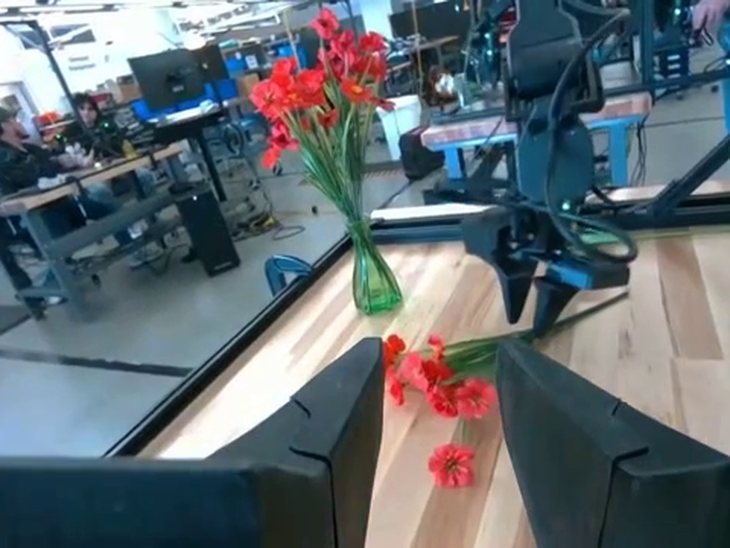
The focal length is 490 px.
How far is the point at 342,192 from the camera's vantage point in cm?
61.5

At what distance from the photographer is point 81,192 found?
11.130 ft

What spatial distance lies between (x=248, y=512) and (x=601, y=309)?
584 mm

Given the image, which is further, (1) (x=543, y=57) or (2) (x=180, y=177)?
(2) (x=180, y=177)

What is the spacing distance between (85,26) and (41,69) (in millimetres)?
562

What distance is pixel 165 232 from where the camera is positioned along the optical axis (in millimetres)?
4044

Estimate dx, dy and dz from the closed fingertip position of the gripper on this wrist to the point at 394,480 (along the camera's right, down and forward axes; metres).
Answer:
(0.007, 0.153, 0.303)

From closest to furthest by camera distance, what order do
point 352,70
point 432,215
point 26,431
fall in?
point 352,70 < point 432,215 < point 26,431

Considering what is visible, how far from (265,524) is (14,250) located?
431.2 centimetres

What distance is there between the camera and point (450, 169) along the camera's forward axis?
199.3cm

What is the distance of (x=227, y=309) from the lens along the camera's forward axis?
3.127 meters

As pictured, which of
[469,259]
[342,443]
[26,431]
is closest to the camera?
[342,443]

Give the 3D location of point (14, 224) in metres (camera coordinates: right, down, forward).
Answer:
(-2.330, -0.329, 3.438)

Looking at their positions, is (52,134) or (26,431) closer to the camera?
(26,431)

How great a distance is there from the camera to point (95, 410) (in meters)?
2.433

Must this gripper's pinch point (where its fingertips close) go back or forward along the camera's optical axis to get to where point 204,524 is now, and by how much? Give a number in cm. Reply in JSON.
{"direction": "back", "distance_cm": 7.2}

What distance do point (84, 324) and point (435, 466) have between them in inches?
142.60

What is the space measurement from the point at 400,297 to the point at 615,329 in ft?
0.927

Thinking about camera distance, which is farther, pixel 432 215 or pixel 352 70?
pixel 432 215

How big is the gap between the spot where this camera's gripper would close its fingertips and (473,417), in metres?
0.367

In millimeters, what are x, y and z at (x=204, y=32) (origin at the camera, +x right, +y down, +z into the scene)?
(-1511, -2285, 4784)

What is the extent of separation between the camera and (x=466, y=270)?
72.4 centimetres

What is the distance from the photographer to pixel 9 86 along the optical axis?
13.379ft

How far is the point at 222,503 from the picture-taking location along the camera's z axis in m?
0.035

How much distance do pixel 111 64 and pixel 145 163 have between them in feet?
4.711

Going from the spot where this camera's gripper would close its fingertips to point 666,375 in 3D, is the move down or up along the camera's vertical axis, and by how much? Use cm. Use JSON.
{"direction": "down", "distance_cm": 7.3}

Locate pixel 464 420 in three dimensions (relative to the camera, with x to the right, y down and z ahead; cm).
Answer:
(9.3, 13.6, 44.9)
